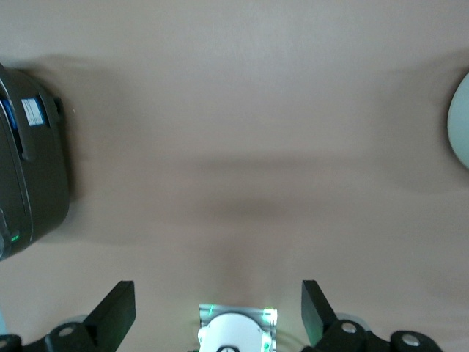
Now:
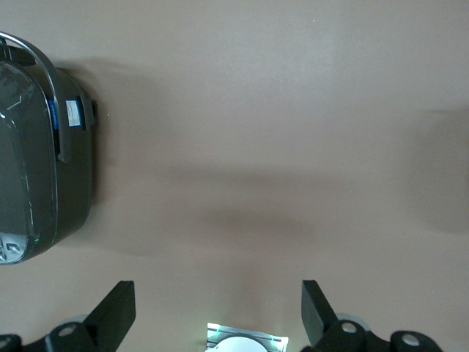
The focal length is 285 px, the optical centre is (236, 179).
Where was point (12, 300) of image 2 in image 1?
[13, 299]
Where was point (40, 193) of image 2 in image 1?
[9, 193]
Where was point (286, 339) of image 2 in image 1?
[276, 312]
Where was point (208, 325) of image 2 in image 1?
[200, 305]
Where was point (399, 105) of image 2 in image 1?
[358, 69]
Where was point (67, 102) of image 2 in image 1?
[24, 101]
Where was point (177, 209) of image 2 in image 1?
[154, 196]
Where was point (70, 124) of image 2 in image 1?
[31, 123]
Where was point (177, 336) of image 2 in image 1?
[172, 319]
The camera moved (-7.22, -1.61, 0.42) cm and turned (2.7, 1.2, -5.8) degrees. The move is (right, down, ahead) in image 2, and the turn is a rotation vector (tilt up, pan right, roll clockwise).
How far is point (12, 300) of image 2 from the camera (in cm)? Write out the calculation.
Match in image 1: (13, 299)
Lens distortion: small
Corrected for the turn = (13, 299) rotated by (-2.7, -1.2, 5.8) degrees = (-14, 293)
Parallax in x = -14 - 12 = -26 px
Pixels from centre = -14 - 236 = -250 px
Depth = (focal length * move right - pixels from centre * move ahead) / parallax = (285 * (-7.22) - (-250) * 0.42) / (-26) = (-2057.7 - (-105)) / (-26) = -1952.7 / (-26) = 75.1 cm
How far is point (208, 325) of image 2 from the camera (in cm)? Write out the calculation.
Match in image 1: (200, 305)
Lens distortion: small
Corrected for the turn = (200, 305) rotated by (-2.7, -1.2, 5.8) degrees = (179, 317)
Parallax in x = 179 - 208 = -29 px
Pixels from centre = 179 - 236 = -57 px
Depth = (focal length * move right - pixels from centre * move ahead) / parallax = (285 * (-7.22) - (-57) * 0.42) / (-29) = (-2057.7 - (-23.94)) / (-29) = -2033.76 / (-29) = 70.1 cm
